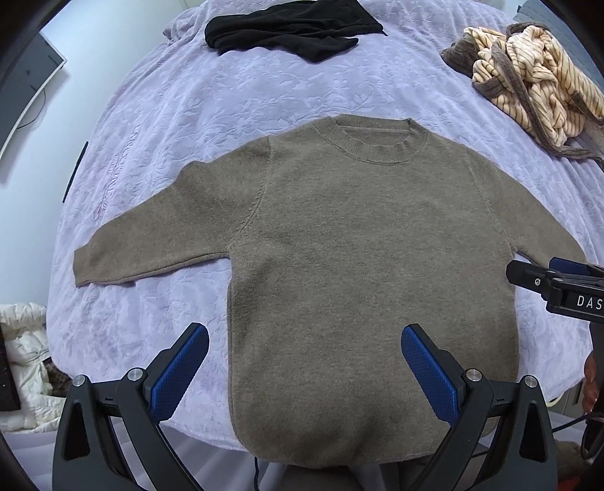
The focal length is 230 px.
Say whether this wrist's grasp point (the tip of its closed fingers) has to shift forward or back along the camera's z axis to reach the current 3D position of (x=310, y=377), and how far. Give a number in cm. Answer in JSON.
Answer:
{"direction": "forward", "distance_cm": 11.5}

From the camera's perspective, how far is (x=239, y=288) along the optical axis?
0.886 ft

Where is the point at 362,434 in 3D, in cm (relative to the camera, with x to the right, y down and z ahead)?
(7.4, 21.5, 21.6)

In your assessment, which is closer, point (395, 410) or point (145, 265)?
point (395, 410)

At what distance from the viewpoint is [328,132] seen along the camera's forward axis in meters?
0.31

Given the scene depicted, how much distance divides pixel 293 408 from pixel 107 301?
0.35 meters

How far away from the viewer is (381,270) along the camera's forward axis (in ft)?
0.88

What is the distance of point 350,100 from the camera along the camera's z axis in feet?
1.10

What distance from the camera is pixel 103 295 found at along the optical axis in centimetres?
30.4

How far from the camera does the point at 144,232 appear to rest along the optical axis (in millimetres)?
312

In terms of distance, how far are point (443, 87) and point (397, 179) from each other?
323 millimetres

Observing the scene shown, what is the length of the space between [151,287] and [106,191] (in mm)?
270

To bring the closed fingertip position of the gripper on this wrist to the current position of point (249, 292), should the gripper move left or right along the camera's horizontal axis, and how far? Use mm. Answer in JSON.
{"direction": "left", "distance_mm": 62}

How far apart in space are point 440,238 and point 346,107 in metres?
0.26

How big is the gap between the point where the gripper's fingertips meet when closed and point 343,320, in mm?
142

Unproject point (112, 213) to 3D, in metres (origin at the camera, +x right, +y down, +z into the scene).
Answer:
(-0.363, -0.084, 0.333)

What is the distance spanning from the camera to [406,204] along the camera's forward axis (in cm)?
28.5

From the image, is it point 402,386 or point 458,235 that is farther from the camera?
point 458,235

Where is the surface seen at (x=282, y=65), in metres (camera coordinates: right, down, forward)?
(-0.043, -0.423, 0.385)

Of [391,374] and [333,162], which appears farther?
[333,162]

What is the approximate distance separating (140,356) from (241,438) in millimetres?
192

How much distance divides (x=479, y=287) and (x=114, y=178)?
681 millimetres

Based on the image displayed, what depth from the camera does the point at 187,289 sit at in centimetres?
28.6

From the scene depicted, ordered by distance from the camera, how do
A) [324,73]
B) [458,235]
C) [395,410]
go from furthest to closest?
[324,73]
[458,235]
[395,410]

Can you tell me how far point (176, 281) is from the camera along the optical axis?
291mm

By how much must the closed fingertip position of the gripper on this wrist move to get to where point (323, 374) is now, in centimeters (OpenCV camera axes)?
(2.5, 10.0, 11.5)

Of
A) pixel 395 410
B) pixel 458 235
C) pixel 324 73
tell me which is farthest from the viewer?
pixel 324 73
